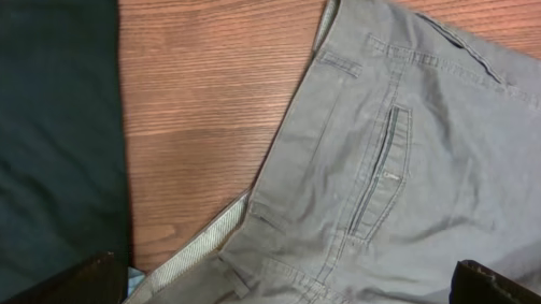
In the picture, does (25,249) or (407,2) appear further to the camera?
(407,2)

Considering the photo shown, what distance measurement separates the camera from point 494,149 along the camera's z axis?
339 mm

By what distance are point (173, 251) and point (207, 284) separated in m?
0.044

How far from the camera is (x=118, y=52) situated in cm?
34.8

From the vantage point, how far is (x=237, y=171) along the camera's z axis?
342 millimetres

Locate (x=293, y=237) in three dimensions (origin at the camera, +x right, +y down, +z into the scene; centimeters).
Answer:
(2.2, 8.3, 33.8)

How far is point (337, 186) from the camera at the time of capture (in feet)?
1.114

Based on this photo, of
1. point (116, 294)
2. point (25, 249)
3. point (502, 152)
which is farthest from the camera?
point (502, 152)

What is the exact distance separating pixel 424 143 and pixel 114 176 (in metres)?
0.298

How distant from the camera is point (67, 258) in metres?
0.311

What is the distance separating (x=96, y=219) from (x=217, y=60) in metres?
0.186

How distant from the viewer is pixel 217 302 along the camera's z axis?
335mm

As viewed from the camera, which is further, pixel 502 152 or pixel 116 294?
pixel 502 152

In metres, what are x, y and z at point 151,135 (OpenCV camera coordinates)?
(-0.115, -0.016, 0.345)

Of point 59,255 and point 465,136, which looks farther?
point 465,136

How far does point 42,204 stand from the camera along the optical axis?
31.3cm

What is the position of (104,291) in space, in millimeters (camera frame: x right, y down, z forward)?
(-42, 35, 90)

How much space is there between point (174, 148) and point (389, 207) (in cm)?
21.8

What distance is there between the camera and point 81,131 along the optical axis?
32.3 cm

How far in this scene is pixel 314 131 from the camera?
343 mm

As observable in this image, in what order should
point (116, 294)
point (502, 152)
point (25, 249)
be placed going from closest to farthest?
point (116, 294)
point (25, 249)
point (502, 152)

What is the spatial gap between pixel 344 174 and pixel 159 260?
19.6cm

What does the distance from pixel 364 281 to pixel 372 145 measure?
13.3cm
